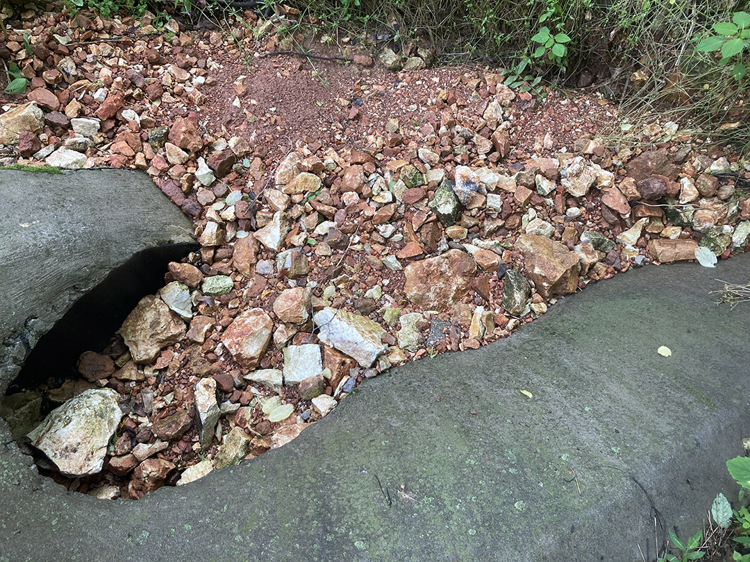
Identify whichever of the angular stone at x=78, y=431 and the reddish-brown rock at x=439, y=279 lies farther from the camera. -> reddish-brown rock
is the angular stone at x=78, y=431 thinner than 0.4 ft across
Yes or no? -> No
